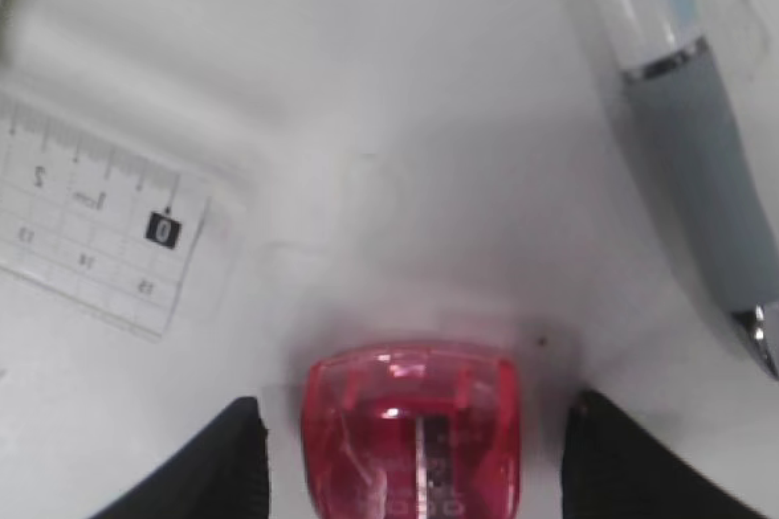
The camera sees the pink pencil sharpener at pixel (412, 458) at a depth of 0.109 m.
